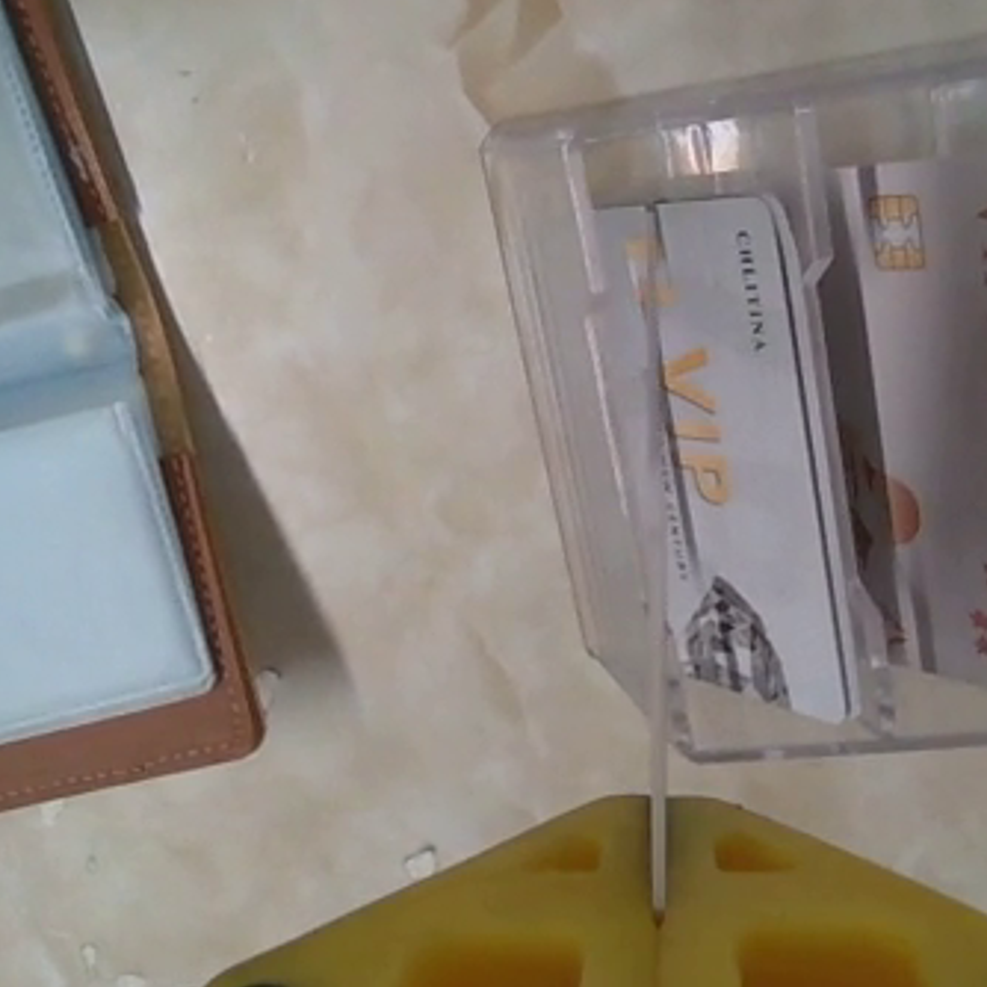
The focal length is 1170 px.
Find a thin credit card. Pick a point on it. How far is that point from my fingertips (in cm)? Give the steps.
Where the fingertips would meet: pixel (664, 859), depth ≈ 9.3 cm
Thin credit card: pixel (757, 622), depth ≈ 19.3 cm
Forward = object depth − fingertip depth = 19.3 − 9.3 = 10.0 cm
Right of the fingertips ≈ 1.6 cm
Down from the fingertips ≈ -0.2 cm
Total distance = √(forward² + right² + down²) = √(10.0² + 1.6² + (-0.2)²) = 10.1 cm
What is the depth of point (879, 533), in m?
0.19
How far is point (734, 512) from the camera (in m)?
0.19
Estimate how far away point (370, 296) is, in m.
0.21
